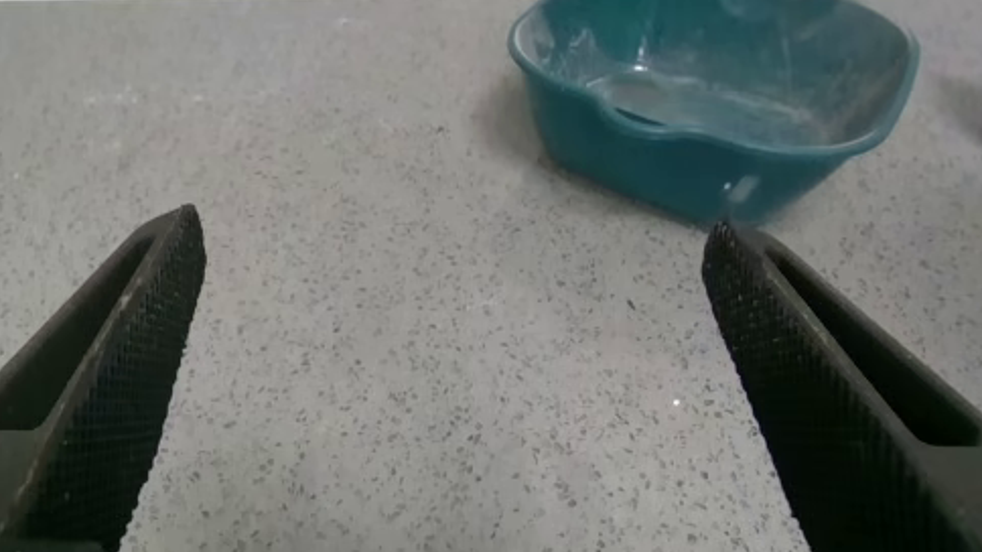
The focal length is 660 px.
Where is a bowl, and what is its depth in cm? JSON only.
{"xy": [717, 86], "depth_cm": 45.9}
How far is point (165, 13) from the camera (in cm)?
59.1
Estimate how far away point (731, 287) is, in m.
0.12
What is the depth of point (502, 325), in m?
0.34
